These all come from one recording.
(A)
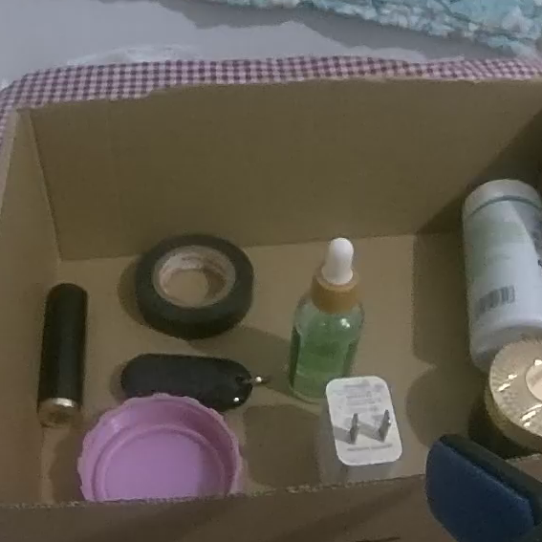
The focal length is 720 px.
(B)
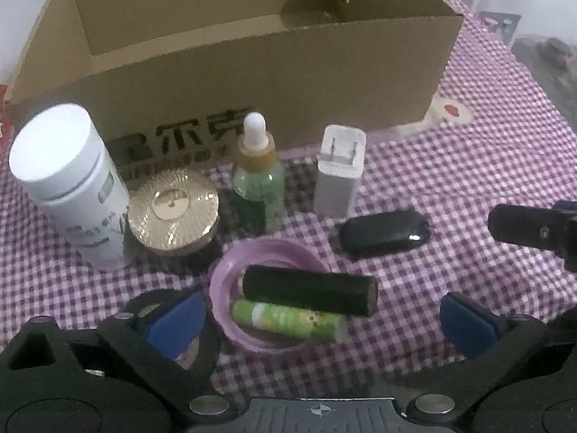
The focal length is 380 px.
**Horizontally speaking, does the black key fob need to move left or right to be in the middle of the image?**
left

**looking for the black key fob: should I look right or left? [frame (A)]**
left

